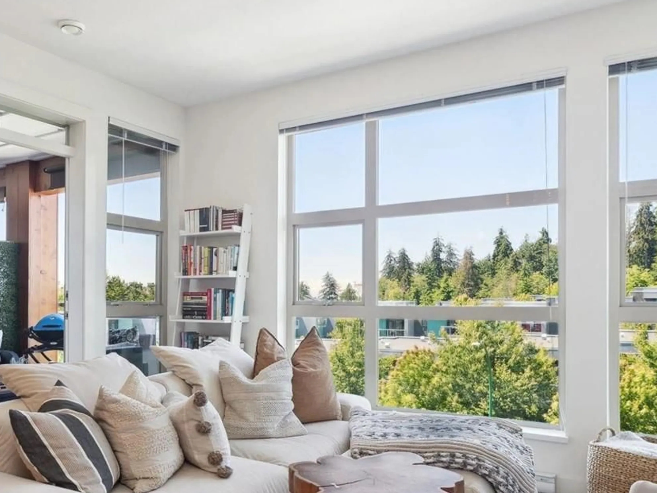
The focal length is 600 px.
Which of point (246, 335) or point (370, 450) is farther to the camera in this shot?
point (246, 335)

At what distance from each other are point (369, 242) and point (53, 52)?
245 centimetres

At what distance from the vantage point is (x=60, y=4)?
125 inches

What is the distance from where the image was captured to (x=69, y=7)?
3.20 metres

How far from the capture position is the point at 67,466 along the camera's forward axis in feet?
5.87

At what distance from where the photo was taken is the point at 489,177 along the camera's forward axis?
4.02m

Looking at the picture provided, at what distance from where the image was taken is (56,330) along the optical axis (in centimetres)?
487

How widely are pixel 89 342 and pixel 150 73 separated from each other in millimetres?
1935

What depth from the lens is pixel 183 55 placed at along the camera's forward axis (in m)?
3.94

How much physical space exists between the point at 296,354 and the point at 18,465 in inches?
74.3

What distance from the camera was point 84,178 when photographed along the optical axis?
3953 mm

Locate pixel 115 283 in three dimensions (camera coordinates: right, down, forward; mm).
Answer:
(-1580, 273, 4243)

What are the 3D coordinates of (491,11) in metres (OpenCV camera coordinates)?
(0.87, -1.28, 3.61)

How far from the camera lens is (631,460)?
2985mm

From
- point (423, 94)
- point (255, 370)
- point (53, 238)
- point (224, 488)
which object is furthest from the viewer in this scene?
point (53, 238)

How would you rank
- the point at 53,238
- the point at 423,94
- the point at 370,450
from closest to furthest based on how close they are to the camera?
the point at 370,450 < the point at 423,94 < the point at 53,238

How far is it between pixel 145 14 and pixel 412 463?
2.73 meters

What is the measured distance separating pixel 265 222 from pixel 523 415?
2213mm

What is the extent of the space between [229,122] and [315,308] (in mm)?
1639

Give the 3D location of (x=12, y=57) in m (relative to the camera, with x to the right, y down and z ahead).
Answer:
(-1.91, -1.14, 3.49)

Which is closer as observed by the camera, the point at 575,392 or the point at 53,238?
the point at 575,392

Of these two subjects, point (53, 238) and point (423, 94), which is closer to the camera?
point (423, 94)

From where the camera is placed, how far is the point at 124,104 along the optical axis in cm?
434
